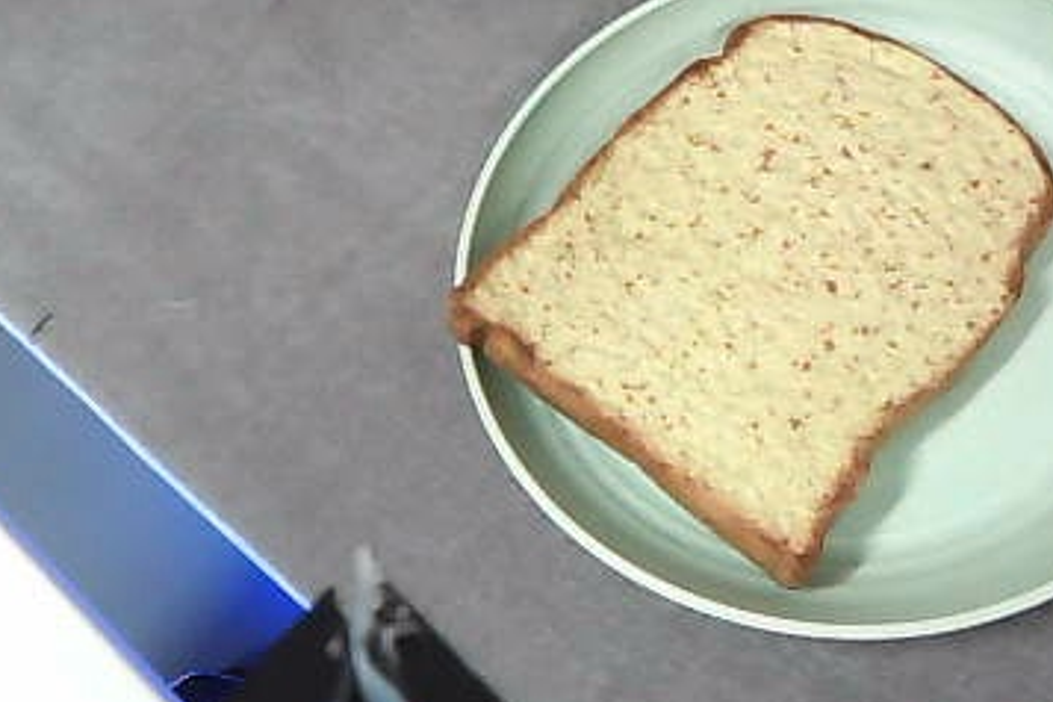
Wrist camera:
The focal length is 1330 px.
[request] I'm curious how wide the bread is. Tell me briefly.
[reply] To grasp the bread, the gripper must open about 4.3 inches.
[request] Camera distance of the bread? Tell me briefly.
[reply] From the viewpoint of this photo, the bread is 13.9 inches away.
